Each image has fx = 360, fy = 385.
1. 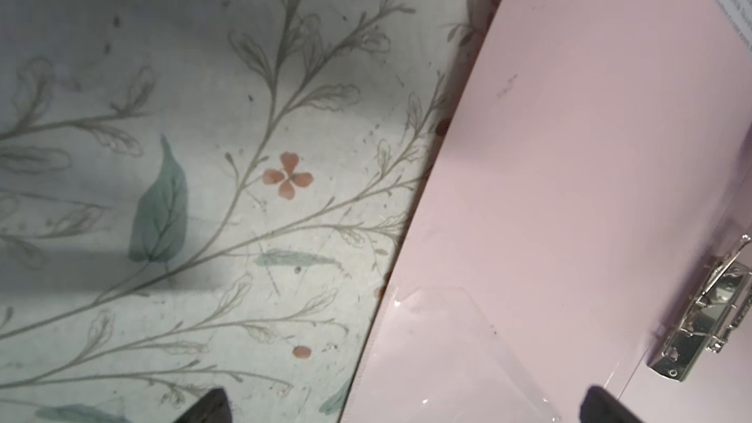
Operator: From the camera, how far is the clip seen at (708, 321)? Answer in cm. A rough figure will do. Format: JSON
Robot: {"result_cm": 28}
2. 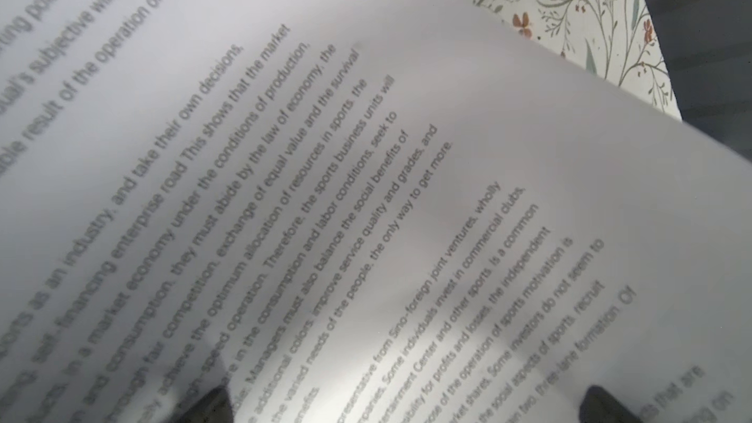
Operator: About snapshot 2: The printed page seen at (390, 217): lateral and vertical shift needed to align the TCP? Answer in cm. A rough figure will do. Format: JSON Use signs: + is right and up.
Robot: {"right_cm": 0, "up_cm": 3}
